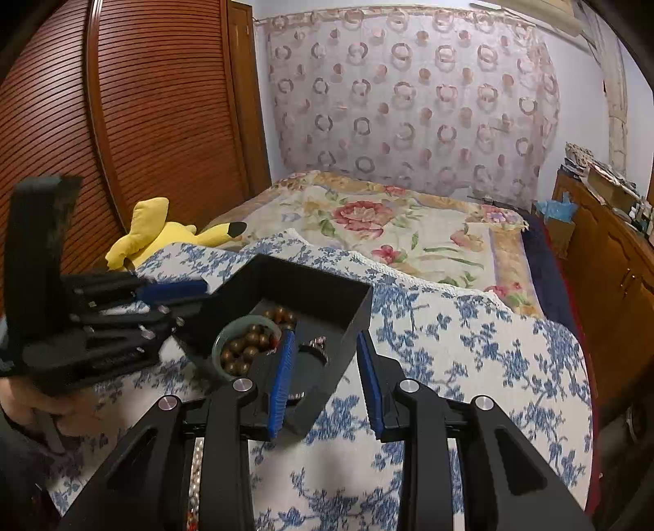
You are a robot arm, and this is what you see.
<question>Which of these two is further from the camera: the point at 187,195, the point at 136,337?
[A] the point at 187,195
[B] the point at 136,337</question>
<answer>[A]</answer>
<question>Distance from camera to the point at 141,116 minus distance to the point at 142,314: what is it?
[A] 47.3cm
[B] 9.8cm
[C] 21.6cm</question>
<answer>[A]</answer>
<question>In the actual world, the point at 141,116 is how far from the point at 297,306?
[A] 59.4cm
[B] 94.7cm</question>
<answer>[B]</answer>
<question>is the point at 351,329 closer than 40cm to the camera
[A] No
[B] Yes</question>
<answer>[B]</answer>
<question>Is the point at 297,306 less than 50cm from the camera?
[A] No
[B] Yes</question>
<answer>[B]</answer>
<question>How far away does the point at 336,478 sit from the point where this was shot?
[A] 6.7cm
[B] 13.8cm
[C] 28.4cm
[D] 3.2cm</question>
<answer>[B]</answer>
